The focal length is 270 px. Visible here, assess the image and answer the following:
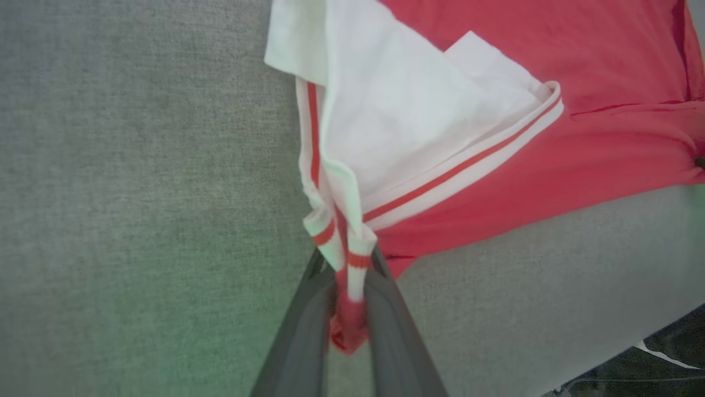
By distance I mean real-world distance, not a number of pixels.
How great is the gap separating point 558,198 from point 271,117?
16.2cm

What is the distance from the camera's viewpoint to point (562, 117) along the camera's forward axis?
144mm

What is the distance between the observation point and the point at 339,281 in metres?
0.076

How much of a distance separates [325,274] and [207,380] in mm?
73

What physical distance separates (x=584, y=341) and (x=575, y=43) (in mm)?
193

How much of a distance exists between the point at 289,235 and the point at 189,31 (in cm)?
8.7

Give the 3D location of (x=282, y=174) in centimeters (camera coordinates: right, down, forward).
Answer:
(-2.9, -1.5, 10.9)

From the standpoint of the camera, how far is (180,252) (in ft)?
0.323

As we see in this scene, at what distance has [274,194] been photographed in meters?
0.109

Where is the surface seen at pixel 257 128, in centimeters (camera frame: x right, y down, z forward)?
(-3.8, -3.2, 10.6)

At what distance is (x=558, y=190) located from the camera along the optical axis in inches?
6.04

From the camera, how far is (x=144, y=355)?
9.5cm

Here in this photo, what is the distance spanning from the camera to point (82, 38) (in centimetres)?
8.8

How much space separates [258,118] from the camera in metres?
0.106

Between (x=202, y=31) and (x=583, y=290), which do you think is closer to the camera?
(x=202, y=31)

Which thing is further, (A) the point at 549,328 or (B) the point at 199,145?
(A) the point at 549,328

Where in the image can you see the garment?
(468, 127)
